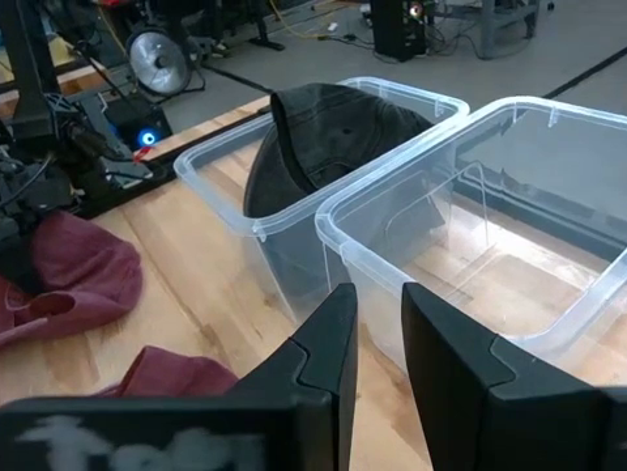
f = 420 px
Question: Under 40 mm from the camera, the spot at (341, 404)?
Answer: no

Question: For the log: distance between the spot at (120, 322) and the spot at (221, 340)?
Answer: 131 mm

Question: What depth does the camera see the spot at (212, 55) at?
Answer: 4721 mm or so.

Question: From this vantage point, how far off is the spot at (120, 322)?
Answer: 489 mm.

Question: For this image, determine the depth of the spot at (583, 327).
Answer: Around 198 mm.

Question: What's the depth to the spot at (182, 157)?
Answer: Approximately 436 mm.

